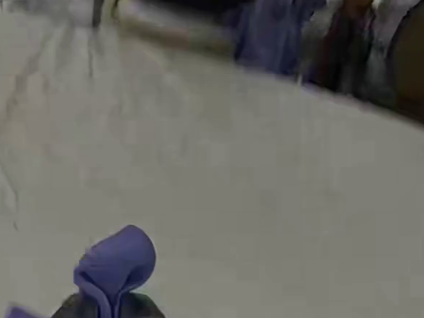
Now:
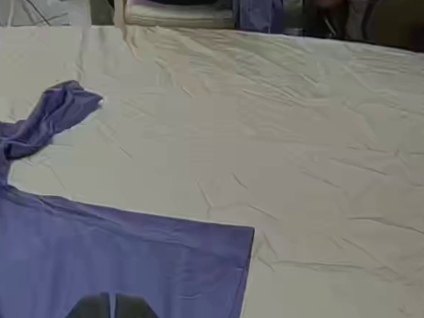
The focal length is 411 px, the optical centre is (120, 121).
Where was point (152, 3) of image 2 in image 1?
[151, 2]
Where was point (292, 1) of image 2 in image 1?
[313, 27]
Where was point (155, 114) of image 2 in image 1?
[81, 177]
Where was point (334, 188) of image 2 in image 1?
out of view
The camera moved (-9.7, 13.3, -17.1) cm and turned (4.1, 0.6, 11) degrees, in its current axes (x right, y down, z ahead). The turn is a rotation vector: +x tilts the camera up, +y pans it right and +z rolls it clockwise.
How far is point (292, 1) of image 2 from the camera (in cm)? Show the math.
Match in image 1: (313, 27)
Lens distortion: too large to triangulate
Depth by eye ≈ 145.1 cm
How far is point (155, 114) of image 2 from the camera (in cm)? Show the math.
Match in image 1: (81, 177)
Lens distortion: small
Without the rotation = (81, 177) rotated by (-4.1, -0.6, -11) degrees = (91, 214)
Shift in y = 214 - 114 = 100 px
Pixels from centre = 214 - 121 = 93 px
Depth = (focal length · move down - pixels from centre · move ahead) / shift = (411 · 13.3 - 93 · (-17.1)) / 100 = (5466.3 - (-1590.3)) / 100 = 7056.6 / 100 = 70.6 cm
